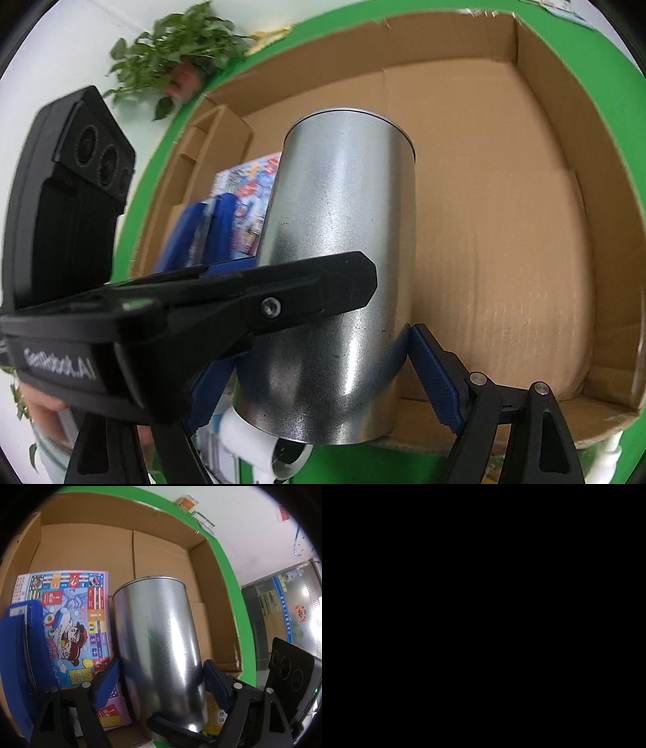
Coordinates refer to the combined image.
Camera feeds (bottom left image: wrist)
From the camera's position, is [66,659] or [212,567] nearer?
[66,659]

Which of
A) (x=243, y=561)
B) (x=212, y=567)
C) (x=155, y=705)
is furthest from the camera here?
(x=243, y=561)

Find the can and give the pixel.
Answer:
[159,647]

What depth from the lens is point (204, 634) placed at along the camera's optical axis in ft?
0.833

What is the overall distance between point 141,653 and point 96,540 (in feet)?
0.686

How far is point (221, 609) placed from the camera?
24.7 cm

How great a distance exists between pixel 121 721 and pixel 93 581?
15.5cm

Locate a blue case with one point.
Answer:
[22,647]

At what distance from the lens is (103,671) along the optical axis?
0.087m

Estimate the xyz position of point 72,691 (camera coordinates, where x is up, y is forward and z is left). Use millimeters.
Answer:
(-46, 59, 62)

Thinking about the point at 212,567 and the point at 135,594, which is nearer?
the point at 135,594

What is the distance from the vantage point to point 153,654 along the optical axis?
89mm

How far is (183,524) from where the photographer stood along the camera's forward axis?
207mm

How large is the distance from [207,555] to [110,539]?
22.6cm

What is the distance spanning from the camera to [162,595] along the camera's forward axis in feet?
0.319

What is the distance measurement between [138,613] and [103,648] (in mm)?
53

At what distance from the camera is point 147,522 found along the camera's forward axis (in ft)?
0.632

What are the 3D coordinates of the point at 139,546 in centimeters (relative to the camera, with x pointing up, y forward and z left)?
(15.4, 20.7, 4.4)

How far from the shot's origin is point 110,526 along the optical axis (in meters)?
0.178

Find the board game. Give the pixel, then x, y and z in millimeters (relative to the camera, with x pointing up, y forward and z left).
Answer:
(80, 627), at (-2, 101, 79)
